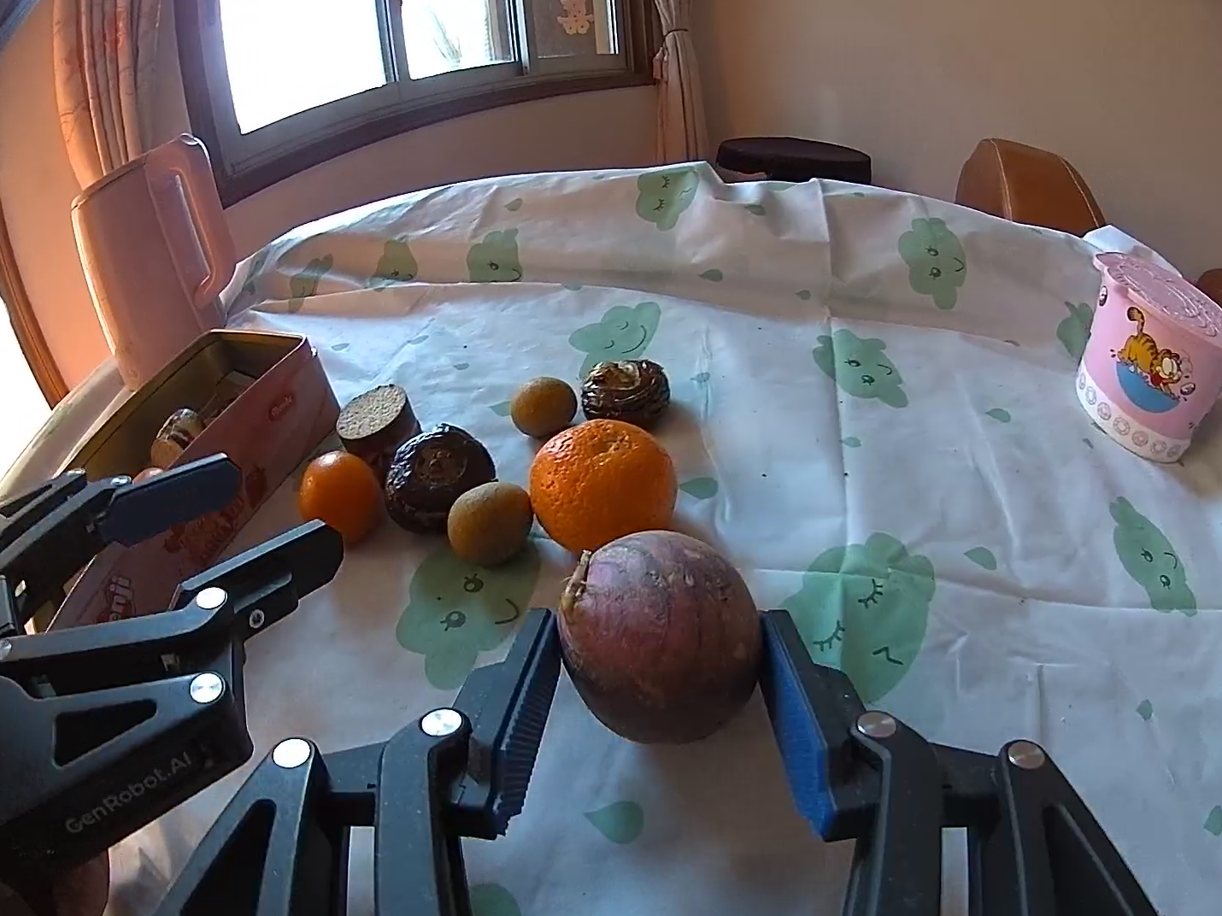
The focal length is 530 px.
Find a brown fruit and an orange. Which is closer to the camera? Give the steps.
Brown fruit: pixel (660, 638), depth: about 9.6 cm
Orange: pixel (603, 480), depth: about 14.9 cm
Comparison: 9.6 < 14.9
Answer: brown fruit
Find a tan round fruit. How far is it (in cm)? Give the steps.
Location: (489, 519)
Endpoints: (489, 482), (489, 565)
Apparent span = 565 - 482 = 83 px
Actual span: about 2.6 cm
Depth = focal length * actual span / apparent span = 530 * 2.6 / 83 = 16.6 cm
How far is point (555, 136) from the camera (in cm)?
148.9
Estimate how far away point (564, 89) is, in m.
1.424
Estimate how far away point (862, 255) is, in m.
0.274
